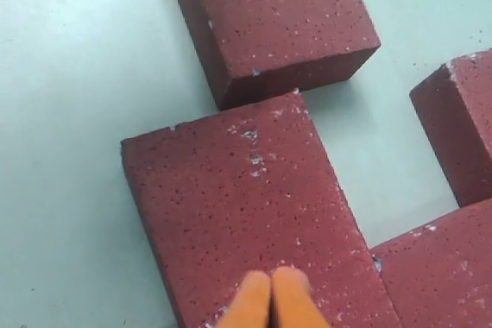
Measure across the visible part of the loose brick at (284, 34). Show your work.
Actual size ≈ 12.6 cm
Opposite edges: (198, 55), (369, 15)
Apparent size = sqrt((369 - 198)^2 + (55 - 15)^2) = 176 px
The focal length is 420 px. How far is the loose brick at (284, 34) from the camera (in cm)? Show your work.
Depth = focal length * actual size / apparent size = 420 * 12.6 / 176 = 30.1 cm
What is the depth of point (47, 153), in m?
0.274
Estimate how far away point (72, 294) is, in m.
0.257
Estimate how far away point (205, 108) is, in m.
0.311
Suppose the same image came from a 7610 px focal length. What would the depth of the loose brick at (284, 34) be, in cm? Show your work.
Depth = focal length * actual size / apparent size = 7610 * 12.6 / 176 = 544.8 cm
